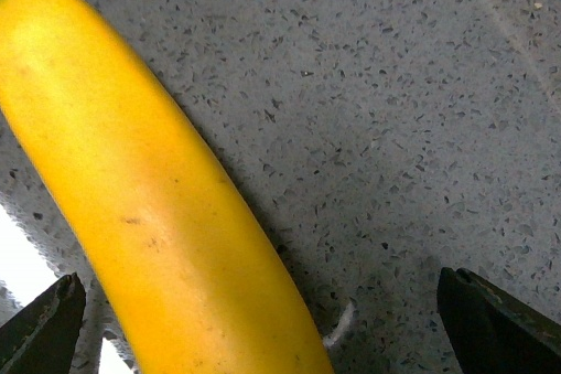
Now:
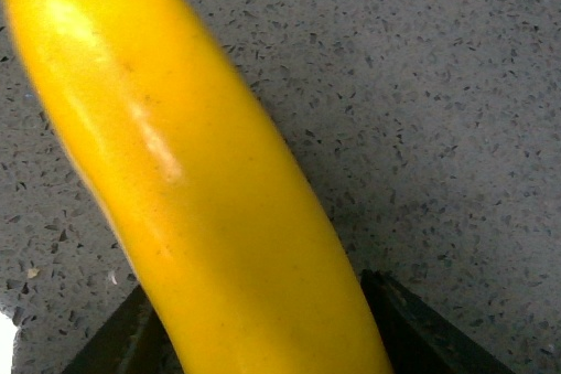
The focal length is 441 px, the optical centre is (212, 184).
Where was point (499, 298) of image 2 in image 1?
out of view
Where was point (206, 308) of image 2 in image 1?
out of view
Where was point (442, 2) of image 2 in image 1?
out of view
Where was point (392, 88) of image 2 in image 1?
out of view
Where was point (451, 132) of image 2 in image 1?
out of view
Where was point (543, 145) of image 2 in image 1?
out of view
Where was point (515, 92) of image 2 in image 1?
out of view
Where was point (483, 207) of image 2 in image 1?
out of view
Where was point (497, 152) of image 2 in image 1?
out of view
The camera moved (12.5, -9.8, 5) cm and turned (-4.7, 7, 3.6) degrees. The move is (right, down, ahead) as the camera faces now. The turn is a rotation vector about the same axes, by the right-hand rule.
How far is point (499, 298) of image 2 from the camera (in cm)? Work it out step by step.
Match in image 1: out of view, so can't triangulate
Depth by eye ≈ 11.2 cm
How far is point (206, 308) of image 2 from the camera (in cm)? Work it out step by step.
Match in image 1: out of view, so can't triangulate
Depth by eye ≈ 6.7 cm
